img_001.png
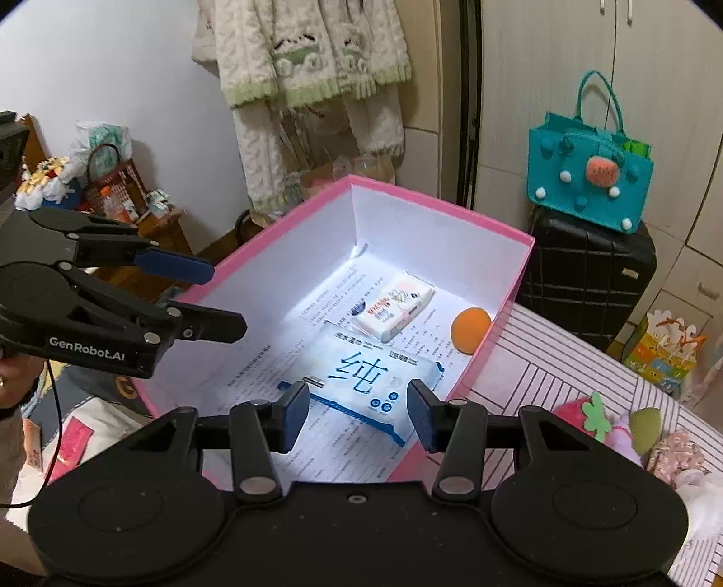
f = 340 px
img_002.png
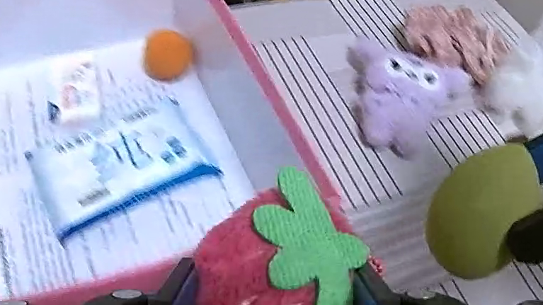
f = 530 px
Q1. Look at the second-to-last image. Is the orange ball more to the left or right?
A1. Right.

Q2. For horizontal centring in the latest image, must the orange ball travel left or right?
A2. Right.

